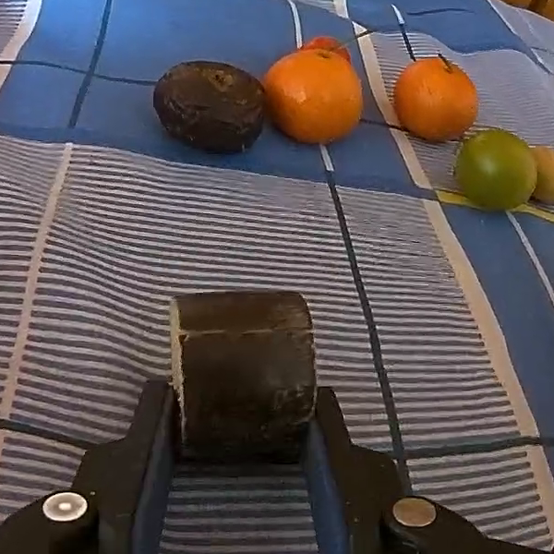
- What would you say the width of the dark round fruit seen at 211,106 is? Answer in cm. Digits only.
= 3.8
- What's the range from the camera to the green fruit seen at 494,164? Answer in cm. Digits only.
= 20.0
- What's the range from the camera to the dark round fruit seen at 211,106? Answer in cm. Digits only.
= 18.7
